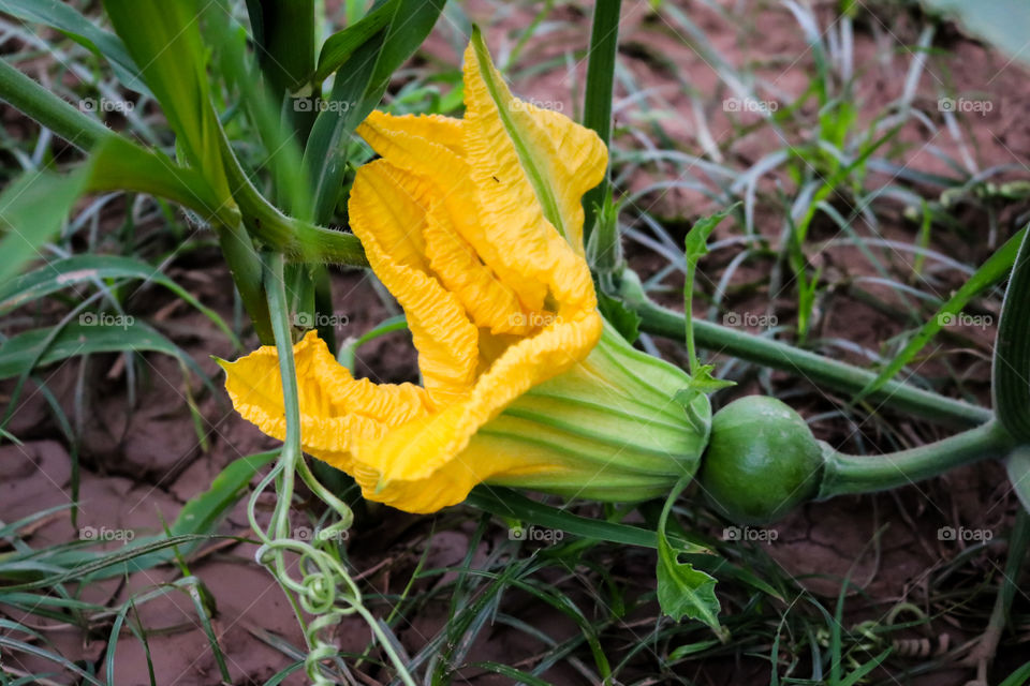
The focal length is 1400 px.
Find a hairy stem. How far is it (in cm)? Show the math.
Pixel: (911, 461)
Endpoints: (821, 485), (1012, 437)
Size in pixels = √((1012 − 821)² + (485 − 437)²) = 197 px
Physical size ≈ 6.3 cm
Distance = focal length × physical size ÷ size in pixels = 1400 × 6.3 ÷ 197 = 44.8 cm
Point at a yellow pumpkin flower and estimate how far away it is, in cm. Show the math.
Pixel: (485, 322)
Endpoints: (472, 39), (519, 485)
Size in pixels = √((519 − 472)² + (485 − 39)²) = 448 px
Physical size ≈ 12.6 cm
Distance = focal length × physical size ÷ size in pixels = 1400 × 12.6 ÷ 448 = 39.4 cm
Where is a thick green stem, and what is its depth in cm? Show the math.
Pixel: (800, 361)
Endpoints: (620, 294), (981, 422)
Size in pixels = √((981 − 620)² + (422 − 294)²) = 383 px
Physical size ≈ 13.2 cm
Distance = focal length × physical size ÷ size in pixels = 1400 × 13.2 ÷ 383 = 48.3 cm
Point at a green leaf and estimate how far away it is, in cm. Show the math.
Pixel: (604, 531)
Endpoints: (471, 492), (778, 591)
Size in pixels = √((778 − 471)² + (591 − 492)²) = 323 px
Physical size ≈ 9.7 cm
Distance = focal length × physical size ÷ size in pixels = 1400 × 9.7 ÷ 323 = 42.0 cm
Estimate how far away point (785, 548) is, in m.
0.492
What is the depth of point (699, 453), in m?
0.427
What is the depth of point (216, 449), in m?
0.523
